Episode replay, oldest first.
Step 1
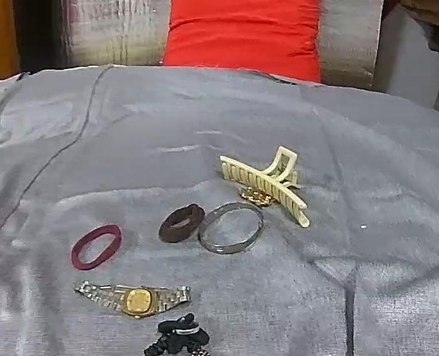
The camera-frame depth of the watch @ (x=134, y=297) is 29.3 cm.
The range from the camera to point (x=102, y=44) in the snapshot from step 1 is 116.7 cm.
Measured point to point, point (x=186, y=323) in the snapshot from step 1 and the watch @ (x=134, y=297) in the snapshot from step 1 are 5.9 cm apart.
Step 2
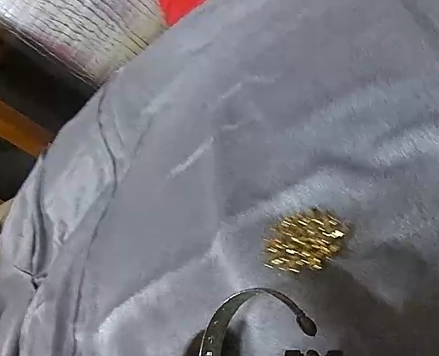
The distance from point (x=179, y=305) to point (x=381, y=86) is 17.5 cm.
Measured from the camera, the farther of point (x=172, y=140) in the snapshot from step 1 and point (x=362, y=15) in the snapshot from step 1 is point (x=362, y=15) in the snapshot from step 1.
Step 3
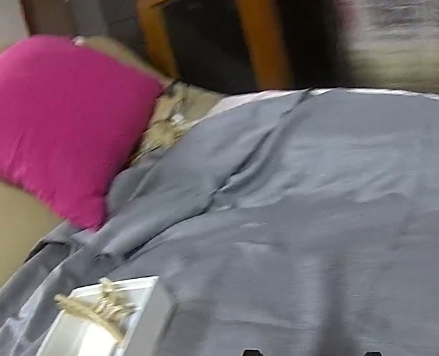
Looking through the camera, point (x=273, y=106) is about 68.9 cm away.
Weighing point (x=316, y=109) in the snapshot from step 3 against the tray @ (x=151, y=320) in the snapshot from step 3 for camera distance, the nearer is the tray @ (x=151, y=320) in the snapshot from step 3.
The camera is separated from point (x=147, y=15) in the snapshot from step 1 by 110.8 cm.
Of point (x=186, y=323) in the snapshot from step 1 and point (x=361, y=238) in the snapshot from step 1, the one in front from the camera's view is point (x=186, y=323) in the snapshot from step 1.
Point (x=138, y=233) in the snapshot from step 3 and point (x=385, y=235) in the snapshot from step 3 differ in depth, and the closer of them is point (x=385, y=235) in the snapshot from step 3.
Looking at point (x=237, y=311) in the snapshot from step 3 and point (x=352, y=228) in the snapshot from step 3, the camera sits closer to point (x=237, y=311) in the snapshot from step 3.
